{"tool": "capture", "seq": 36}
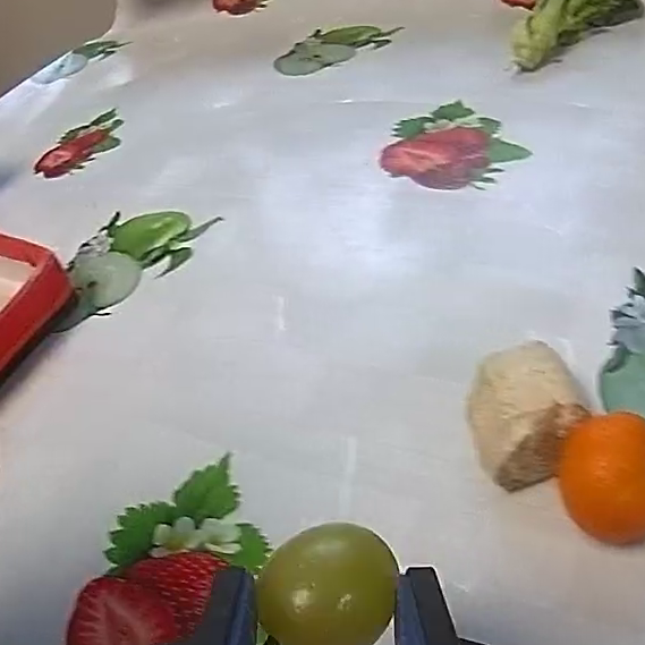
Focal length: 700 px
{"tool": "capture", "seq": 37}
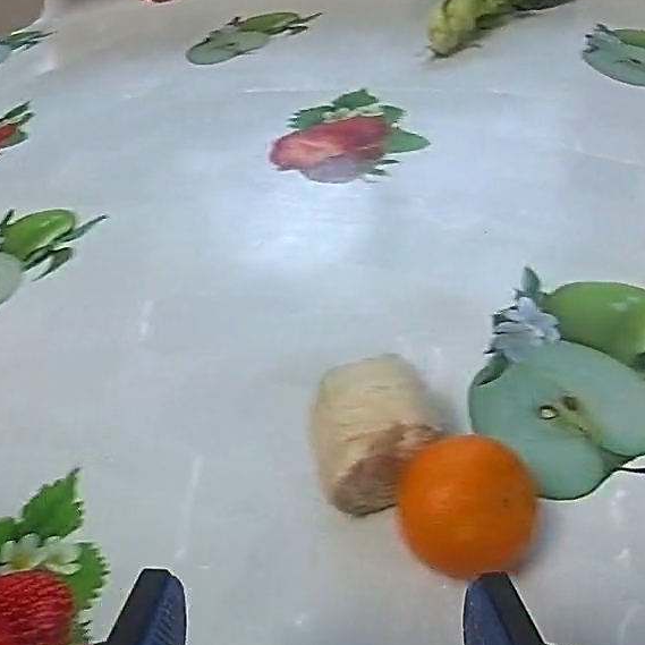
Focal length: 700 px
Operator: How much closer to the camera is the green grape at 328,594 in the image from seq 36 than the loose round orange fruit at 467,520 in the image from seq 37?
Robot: 3.4 cm
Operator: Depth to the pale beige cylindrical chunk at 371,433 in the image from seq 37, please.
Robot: about 16.9 cm
